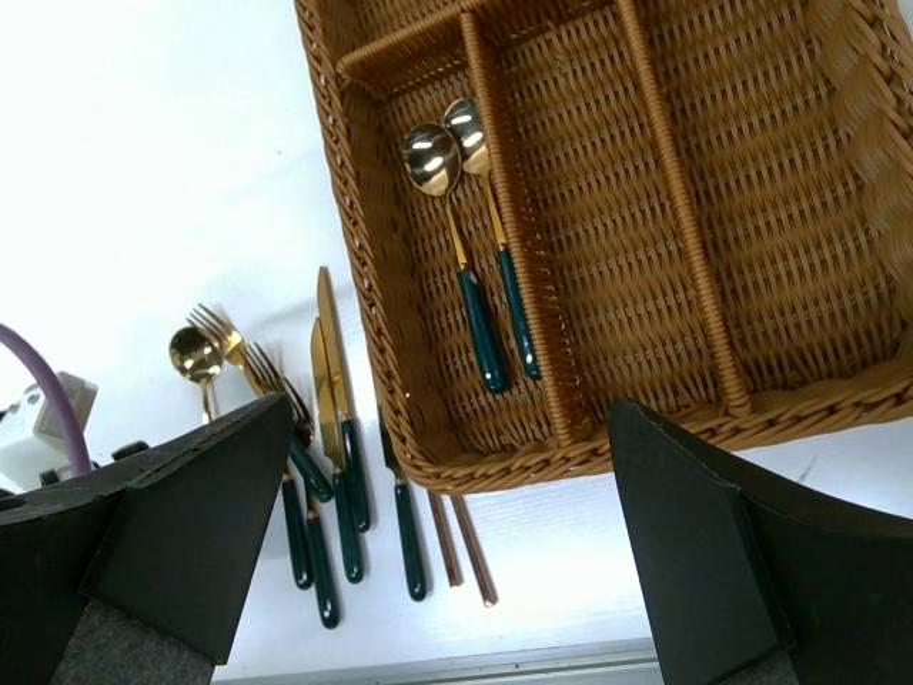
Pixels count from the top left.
### What distance separates the spoon at <430, 149> from the camera?
[A] 0.17 m
[B] 0.74 m
[C] 0.35 m
C

### Out of the fork at <214, 324> and the wicker tray at <702, 160>, which is closer to the end effector?
[A] the wicker tray
[B] the fork
A

### I need to line up with the spoon at <430, 149>. How far sideways?
[A] right 0.02 m
[B] left 0.02 m
B

